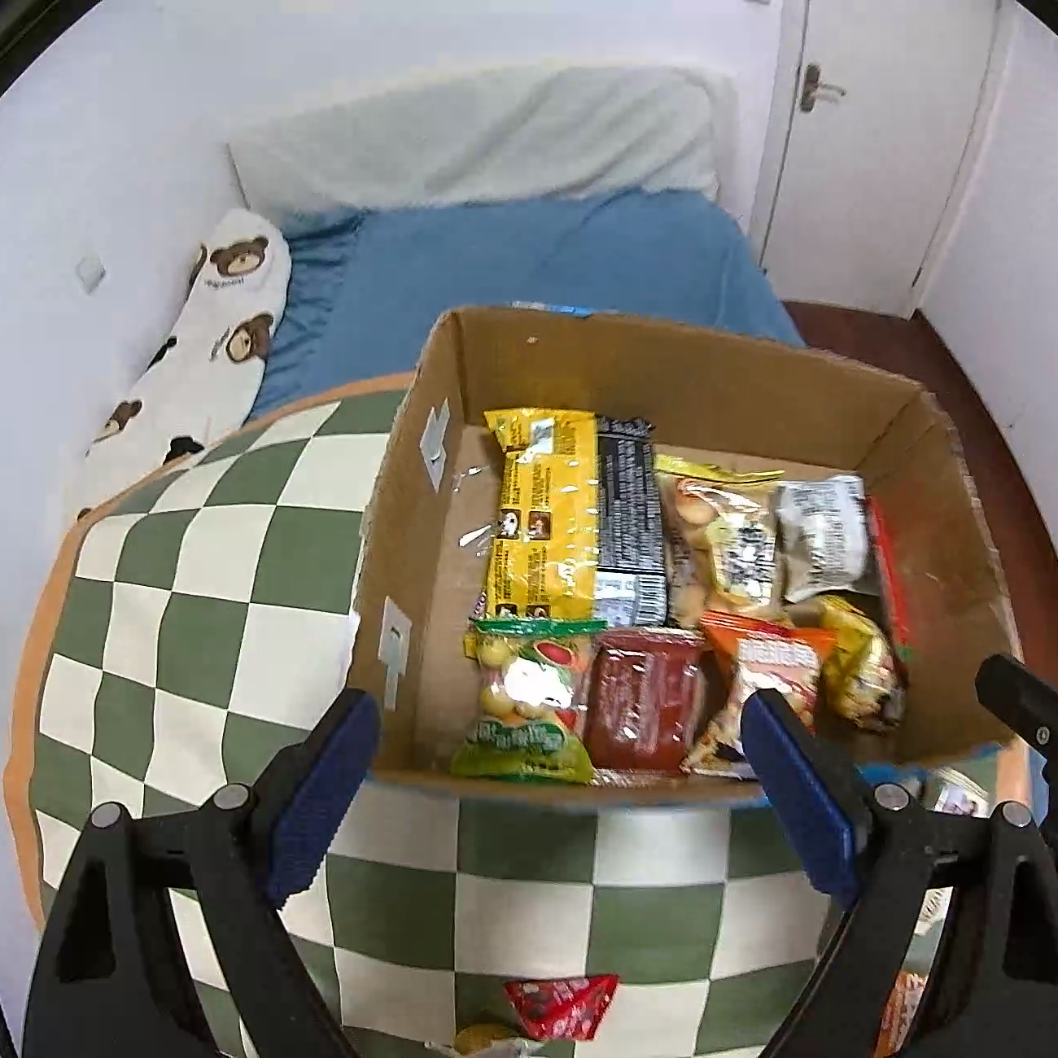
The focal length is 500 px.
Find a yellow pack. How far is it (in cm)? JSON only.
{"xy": [547, 523], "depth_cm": 28.0}
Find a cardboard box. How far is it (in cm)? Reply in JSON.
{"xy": [723, 398], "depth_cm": 31.0}
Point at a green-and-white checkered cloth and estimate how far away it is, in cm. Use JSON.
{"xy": [203, 630], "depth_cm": 27.6}
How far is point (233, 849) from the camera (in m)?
0.06
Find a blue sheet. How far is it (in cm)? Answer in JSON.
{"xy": [371, 284], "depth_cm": 104.0}
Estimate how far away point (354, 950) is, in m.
0.21
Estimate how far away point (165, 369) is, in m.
0.82
